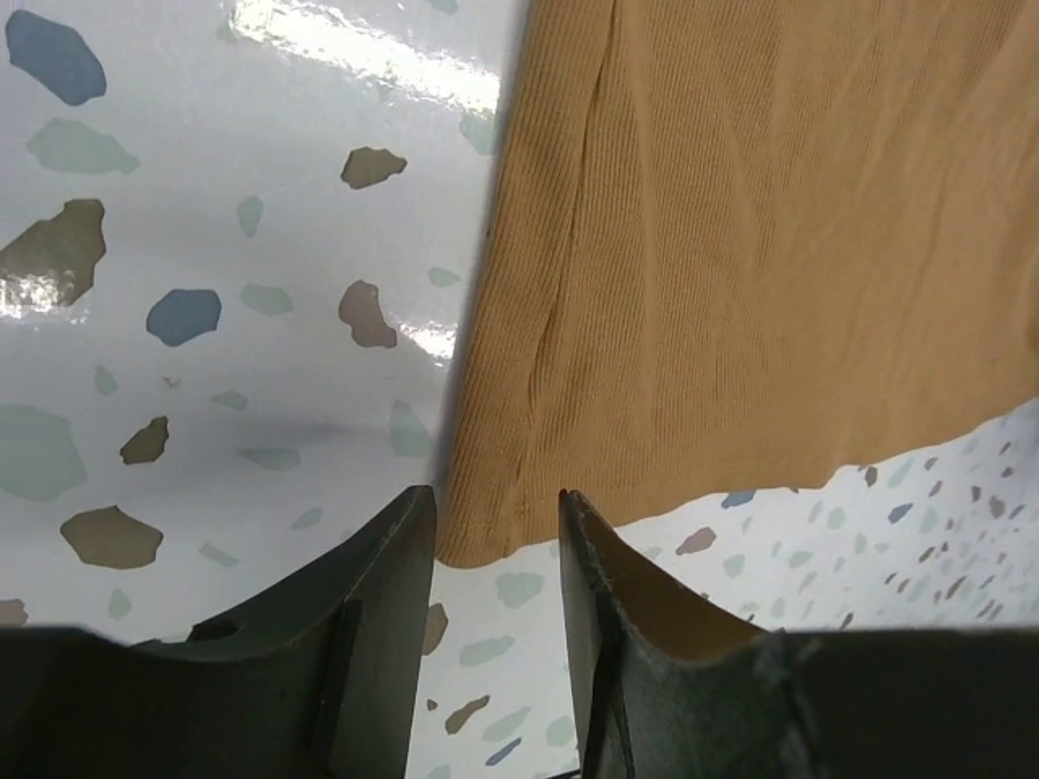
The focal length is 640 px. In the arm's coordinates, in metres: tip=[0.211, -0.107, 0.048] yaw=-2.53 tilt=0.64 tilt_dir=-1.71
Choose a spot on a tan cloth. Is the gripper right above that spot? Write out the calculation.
Tan cloth: pixel (758, 275)
Spot straight below the gripper: (436, 432)
Offset right in the image ≈ 0.116 m
Offset up in the image ≈ 0.036 m
Image right, in the arm's axes = (cos(yaw), sin(yaw)) = (cos(-2.53), sin(-2.53)) = (-0.819, -0.574)
Image up, in the arm's axes = (-sin(yaw), cos(yaw)) = (0.574, -0.819)
Move = offset right × image right + offset up × image up = 0.116 × (-0.819, -0.574) + 0.036 × (0.574, -0.819) = (-0.074, -0.096) m
Goal = tip + move = (0.211, -0.107) + (-0.074, -0.096) = (0.137, -0.203) m
Distance to move = √((-0.074)² + (-0.096)²) = 0.121 m
Lined up (within 0.02 m)? 0.121 ≥ 0.02, so no
